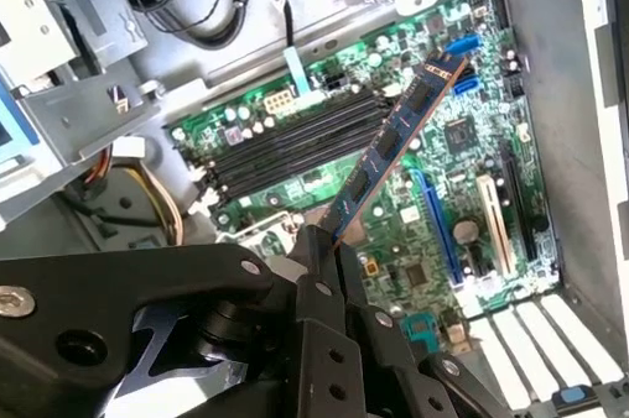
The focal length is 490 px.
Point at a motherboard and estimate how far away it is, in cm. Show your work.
Position in the image: (452, 240)
Opposite edges: (333, 55), (467, 345)
Size in pixels = √((467 - 333)² + (345 - 55)²) = 319 px
Real size ≈ 25.2 cm
Depth = focal length × real size / size in pixels = 490 × 25.2 / 319 = 38.7 cm
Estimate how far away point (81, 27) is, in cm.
28.9
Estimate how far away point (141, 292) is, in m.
0.08
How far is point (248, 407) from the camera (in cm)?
7.8
